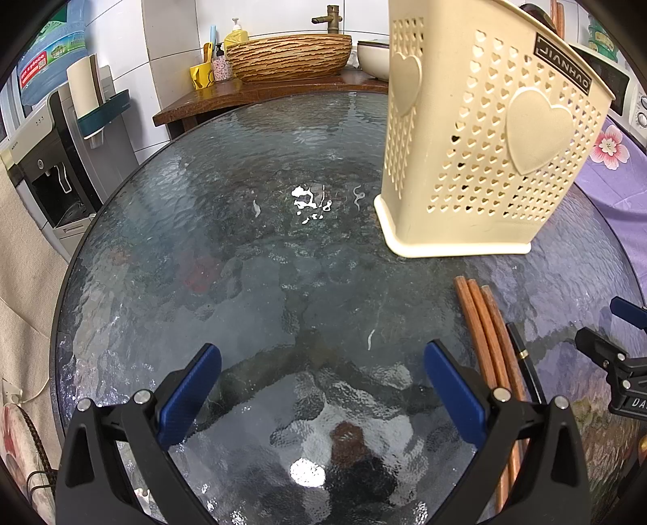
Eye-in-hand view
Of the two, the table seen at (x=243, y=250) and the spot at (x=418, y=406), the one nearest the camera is the spot at (x=418, y=406).
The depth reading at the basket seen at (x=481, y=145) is 8.6 centimeters.
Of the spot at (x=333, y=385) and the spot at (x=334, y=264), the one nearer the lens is the spot at (x=333, y=385).
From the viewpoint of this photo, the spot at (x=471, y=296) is 12.8 centimeters away.
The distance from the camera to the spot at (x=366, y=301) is 13.5 centimeters.
